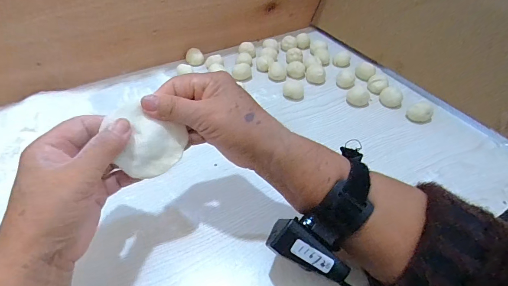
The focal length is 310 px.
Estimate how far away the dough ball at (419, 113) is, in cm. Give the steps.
Edge pixels: (406, 112), (433, 112)
Real size ~ 4.0 cm
Size in pixels = 433 - 406 = 27 px
Distance = focal length * real size / size in pixels = 310 * 4.0 / 27 = 45.9 cm
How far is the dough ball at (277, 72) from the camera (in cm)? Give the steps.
Edge pixels: (277, 61), (277, 81)
Real size ~ 3.3 cm
Size in pixels = 81 - 61 = 20 px
Distance = focal length * real size / size in pixels = 310 * 3.3 / 20 = 51.1 cm
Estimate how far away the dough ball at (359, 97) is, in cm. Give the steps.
Edge pixels: (346, 96), (370, 96)
Real size ~ 3.7 cm
Size in pixels = 370 - 346 = 24 px
Distance = focal length * real size / size in pixels = 310 * 3.7 / 24 = 47.8 cm
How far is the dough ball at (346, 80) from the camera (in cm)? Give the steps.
Edge pixels: (335, 79), (355, 79)
Real size ~ 3.2 cm
Size in pixels = 355 - 335 = 20 px
Distance = focal length * real size / size in pixels = 310 * 3.2 / 20 = 49.6 cm
